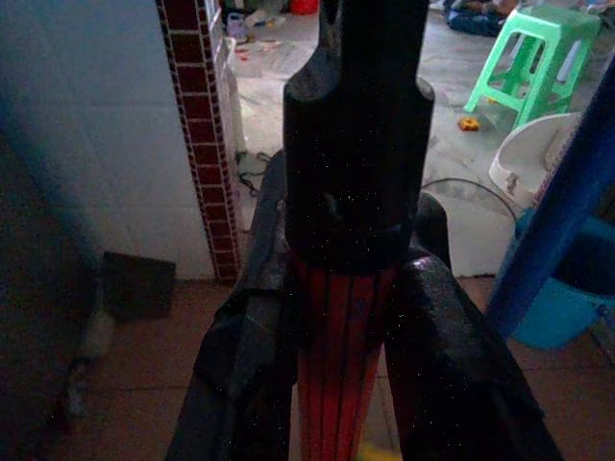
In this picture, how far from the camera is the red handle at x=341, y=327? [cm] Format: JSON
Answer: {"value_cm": 7.7}
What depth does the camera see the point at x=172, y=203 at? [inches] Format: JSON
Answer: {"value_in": 33.1}
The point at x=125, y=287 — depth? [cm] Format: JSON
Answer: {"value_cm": 92.8}
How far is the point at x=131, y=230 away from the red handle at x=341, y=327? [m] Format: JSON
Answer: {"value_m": 0.924}
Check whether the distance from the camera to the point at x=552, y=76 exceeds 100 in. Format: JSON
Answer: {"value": false}
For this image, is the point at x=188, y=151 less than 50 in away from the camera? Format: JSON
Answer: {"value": true}
